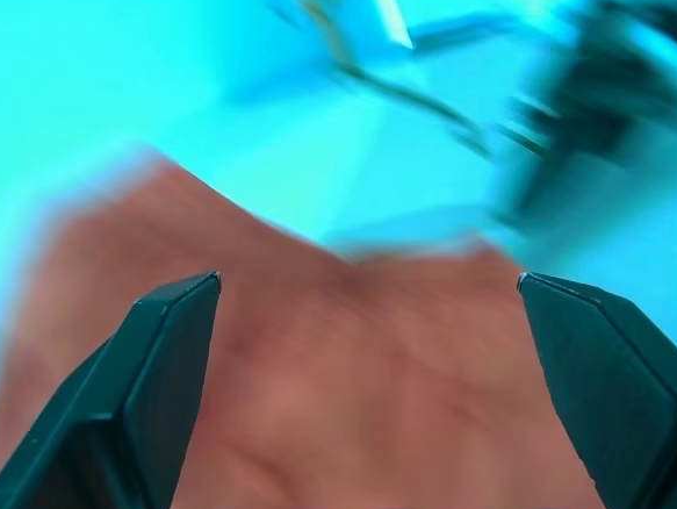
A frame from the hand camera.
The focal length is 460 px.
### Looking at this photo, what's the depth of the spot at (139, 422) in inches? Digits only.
2.5

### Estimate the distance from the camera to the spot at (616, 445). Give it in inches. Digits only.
2.9

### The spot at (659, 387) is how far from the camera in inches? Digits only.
2.5

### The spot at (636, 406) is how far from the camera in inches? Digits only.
2.7

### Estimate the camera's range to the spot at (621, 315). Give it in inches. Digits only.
3.1

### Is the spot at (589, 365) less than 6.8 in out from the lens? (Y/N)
Y

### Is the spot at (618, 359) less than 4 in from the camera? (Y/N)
Y

